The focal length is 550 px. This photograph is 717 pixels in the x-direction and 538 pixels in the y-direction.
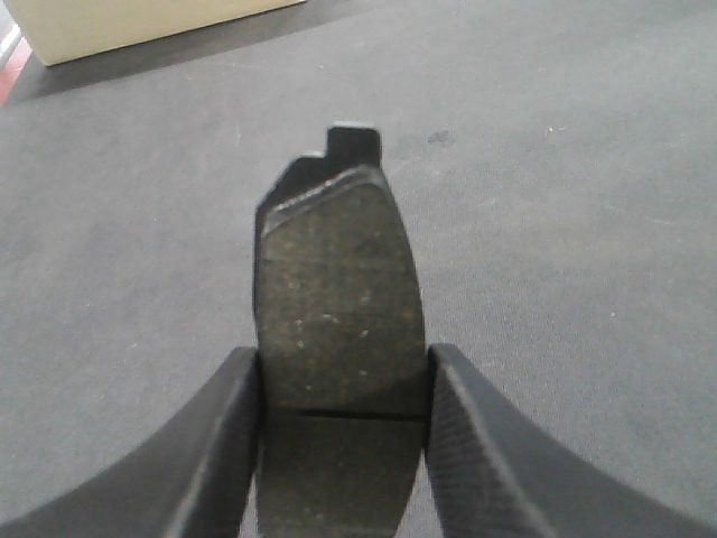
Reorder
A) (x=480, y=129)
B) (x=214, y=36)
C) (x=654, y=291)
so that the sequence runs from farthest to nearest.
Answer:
1. (x=214, y=36)
2. (x=480, y=129)
3. (x=654, y=291)

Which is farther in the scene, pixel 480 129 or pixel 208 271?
pixel 480 129

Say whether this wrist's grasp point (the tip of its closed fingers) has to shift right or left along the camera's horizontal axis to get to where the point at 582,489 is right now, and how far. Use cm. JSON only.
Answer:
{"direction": "right", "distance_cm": 2.9}

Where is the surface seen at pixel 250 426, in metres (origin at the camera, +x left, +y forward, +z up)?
(0.017, 0.103, -0.034)

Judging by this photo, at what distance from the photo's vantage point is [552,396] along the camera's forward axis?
340 millimetres

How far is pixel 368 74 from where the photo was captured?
695mm

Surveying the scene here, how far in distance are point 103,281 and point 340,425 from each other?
0.429m

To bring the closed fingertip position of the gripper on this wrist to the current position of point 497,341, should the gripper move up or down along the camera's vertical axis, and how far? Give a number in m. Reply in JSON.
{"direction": "down", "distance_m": 0.035}

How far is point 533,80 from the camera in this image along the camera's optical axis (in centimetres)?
60.7

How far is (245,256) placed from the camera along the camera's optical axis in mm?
483

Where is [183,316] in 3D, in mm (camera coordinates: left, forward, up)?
(129, 444, -58)

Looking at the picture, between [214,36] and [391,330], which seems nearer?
[391,330]

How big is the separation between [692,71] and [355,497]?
0.604m

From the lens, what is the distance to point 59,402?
405 mm

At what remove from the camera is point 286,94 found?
69.9 cm

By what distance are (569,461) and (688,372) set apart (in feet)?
1.034

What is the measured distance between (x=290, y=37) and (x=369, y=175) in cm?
77.7

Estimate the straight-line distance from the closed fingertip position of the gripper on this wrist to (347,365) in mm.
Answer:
4

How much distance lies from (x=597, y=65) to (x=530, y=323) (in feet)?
1.199

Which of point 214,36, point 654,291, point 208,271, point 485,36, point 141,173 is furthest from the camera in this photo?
point 214,36

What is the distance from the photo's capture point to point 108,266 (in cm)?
50.9

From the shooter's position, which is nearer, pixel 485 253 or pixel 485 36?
pixel 485 253

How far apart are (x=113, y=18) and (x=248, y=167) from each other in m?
0.483

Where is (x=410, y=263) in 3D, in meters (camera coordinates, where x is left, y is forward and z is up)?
(-0.014, 0.118, -0.004)

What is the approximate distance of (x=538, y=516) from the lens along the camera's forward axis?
62mm

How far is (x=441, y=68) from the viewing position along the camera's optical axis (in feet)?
2.191

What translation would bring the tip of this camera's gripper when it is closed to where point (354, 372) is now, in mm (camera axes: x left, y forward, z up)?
(-2, 0, 2)
